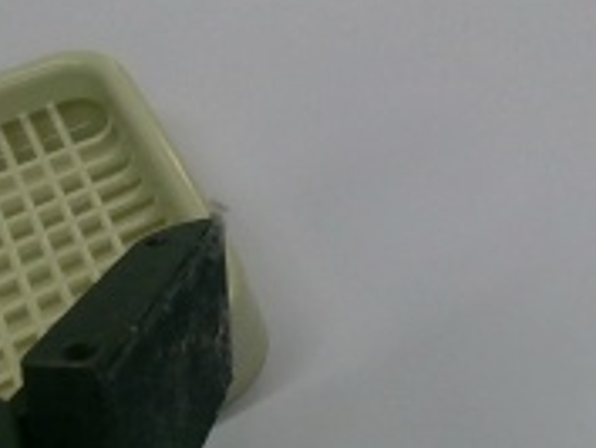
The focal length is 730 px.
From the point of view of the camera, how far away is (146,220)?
0.216 m

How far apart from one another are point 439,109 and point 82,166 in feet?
0.397

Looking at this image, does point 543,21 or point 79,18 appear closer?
point 543,21

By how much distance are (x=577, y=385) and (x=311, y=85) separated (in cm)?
14.4

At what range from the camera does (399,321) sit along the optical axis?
0.676 ft

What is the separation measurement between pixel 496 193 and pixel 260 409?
101 mm

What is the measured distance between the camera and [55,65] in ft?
0.789

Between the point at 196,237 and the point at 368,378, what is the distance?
0.370 ft

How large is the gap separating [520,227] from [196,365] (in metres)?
0.157

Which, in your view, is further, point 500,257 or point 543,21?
point 543,21

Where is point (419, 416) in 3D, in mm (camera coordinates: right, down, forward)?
(32, 50, 189)

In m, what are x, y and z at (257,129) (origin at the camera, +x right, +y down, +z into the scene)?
(-0.013, -0.033, 0.259)

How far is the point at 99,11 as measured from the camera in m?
0.309

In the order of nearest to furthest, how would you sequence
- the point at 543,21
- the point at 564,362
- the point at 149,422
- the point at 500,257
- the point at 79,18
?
the point at 149,422 → the point at 564,362 → the point at 500,257 → the point at 543,21 → the point at 79,18

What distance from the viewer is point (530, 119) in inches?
9.87

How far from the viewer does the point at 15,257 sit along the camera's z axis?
0.699 ft

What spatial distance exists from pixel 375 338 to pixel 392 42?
13.1cm

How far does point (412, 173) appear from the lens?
0.240m

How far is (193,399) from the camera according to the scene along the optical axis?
0.292 ft

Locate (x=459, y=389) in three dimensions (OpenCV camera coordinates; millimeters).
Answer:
(44, 44, 192)

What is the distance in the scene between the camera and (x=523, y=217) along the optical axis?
0.737 ft

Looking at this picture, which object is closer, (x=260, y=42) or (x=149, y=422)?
(x=149, y=422)

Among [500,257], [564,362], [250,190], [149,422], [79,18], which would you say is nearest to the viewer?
[149,422]
